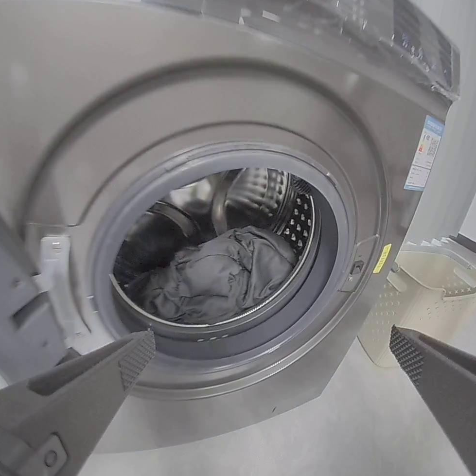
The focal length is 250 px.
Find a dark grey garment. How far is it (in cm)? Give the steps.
Pixel: (220, 278)
Opposite edges: (198, 245), (231, 316)
Apparent size = sqrt((231 - 198)^2 + (316 - 245)^2) = 78 px
Actual size ≈ 13.6 cm
Depth = focal length * actual size / apparent size = 250 * 13.6 / 78 = 43.6 cm
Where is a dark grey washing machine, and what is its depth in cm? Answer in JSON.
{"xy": [165, 65], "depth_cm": 16.3}
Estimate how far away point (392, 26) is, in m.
0.22
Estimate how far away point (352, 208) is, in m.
0.33
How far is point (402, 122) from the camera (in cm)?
29.0
